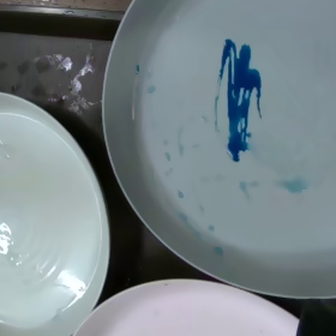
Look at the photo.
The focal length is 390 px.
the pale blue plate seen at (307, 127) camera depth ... 20.3 cm
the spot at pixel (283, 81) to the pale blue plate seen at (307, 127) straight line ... 2.6 cm
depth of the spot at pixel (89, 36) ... 24.1 cm
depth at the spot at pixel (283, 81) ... 20.1 cm
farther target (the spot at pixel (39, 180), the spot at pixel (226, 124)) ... The spot at pixel (39, 180)
